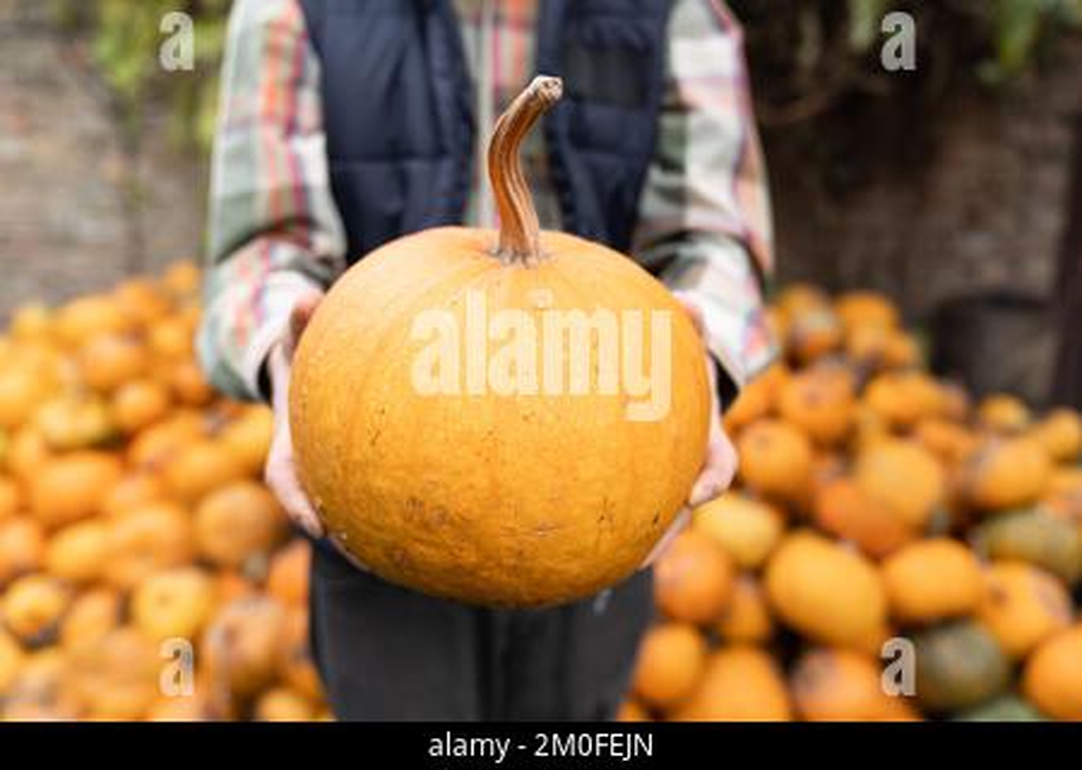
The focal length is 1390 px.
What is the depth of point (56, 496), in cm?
210.4
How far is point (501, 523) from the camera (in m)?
1.05
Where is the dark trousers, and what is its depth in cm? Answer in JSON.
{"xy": [470, 650], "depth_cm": 143.6}
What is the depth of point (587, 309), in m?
1.06
